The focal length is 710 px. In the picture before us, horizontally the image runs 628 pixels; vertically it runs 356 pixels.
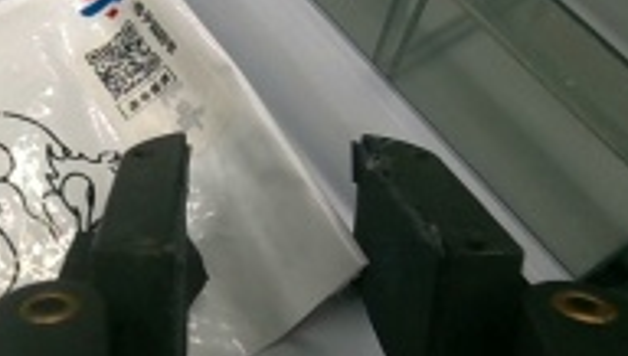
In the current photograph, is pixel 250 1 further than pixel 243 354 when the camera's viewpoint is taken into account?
Yes

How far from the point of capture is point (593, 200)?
101mm

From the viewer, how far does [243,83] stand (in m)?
0.113

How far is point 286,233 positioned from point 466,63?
0.119ft

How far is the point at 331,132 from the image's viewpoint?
0.125 m

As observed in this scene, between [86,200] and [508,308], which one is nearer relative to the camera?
[508,308]

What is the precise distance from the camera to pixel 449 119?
120 millimetres

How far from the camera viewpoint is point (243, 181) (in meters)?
0.105

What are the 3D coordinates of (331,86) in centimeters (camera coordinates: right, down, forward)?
(0.3, -1.7, 12.9)

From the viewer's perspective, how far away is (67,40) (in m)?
0.125

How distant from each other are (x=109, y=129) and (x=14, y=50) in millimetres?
26

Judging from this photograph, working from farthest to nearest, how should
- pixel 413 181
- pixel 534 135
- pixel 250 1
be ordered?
pixel 250 1 > pixel 534 135 > pixel 413 181

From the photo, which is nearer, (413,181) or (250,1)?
(413,181)

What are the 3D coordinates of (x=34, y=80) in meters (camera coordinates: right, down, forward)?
(-0.050, -0.017, 0.120)

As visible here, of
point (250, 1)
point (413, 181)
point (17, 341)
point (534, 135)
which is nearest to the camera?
point (17, 341)

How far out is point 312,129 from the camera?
4.91 inches

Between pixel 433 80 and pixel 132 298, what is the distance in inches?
2.61

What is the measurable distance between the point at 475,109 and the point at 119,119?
5.7 cm

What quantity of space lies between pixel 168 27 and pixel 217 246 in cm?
4.1

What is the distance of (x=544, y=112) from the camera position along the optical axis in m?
0.099

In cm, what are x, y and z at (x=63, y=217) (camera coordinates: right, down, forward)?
(-4.0, 0.6, 10.9)

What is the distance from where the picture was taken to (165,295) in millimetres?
69

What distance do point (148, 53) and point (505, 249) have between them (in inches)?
2.87
